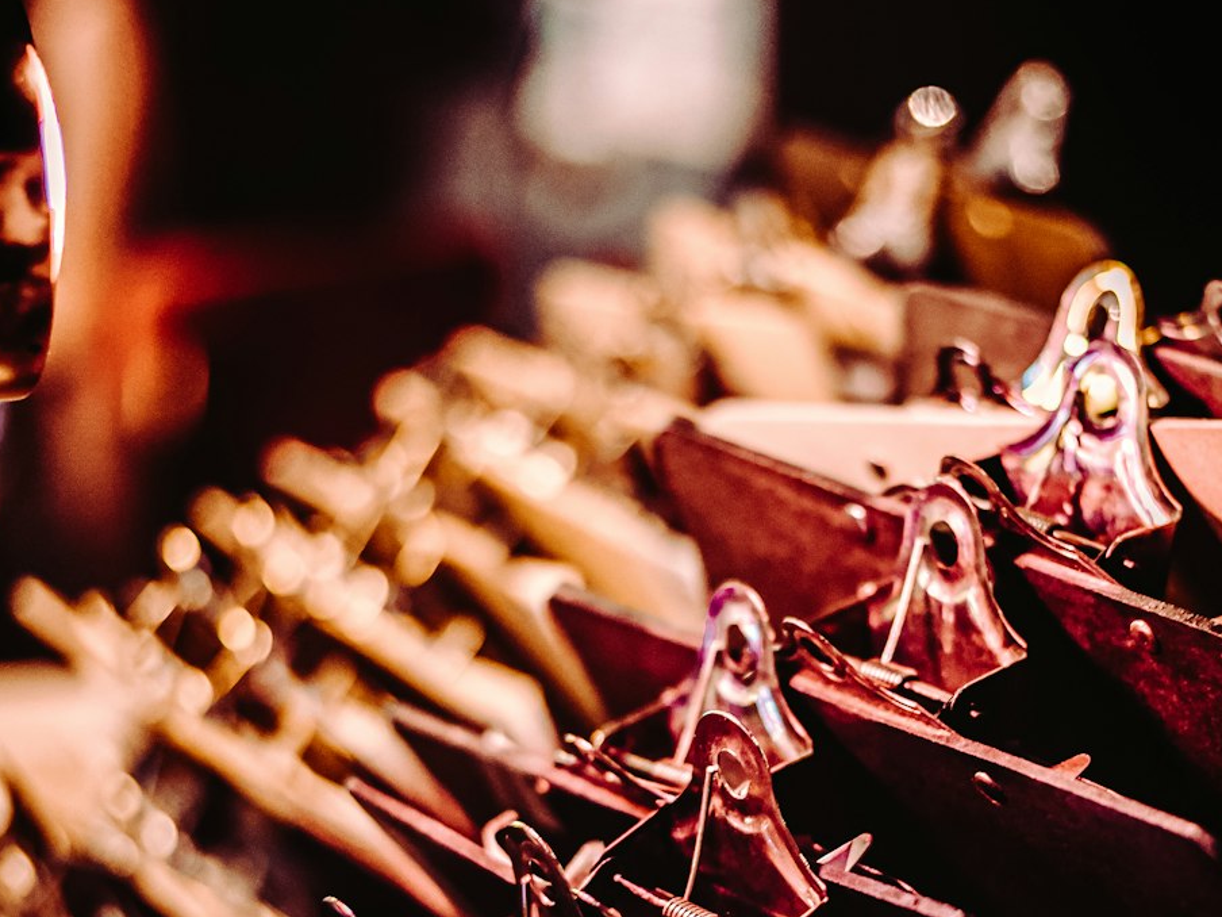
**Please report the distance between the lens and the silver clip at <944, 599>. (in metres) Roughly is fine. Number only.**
0.49

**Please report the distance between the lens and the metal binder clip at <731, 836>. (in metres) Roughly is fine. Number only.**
0.47

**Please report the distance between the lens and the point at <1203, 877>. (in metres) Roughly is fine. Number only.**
0.41

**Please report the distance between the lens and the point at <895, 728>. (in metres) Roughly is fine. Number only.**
0.46

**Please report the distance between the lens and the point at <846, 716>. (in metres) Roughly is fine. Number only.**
0.47

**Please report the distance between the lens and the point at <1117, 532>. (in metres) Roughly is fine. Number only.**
0.49

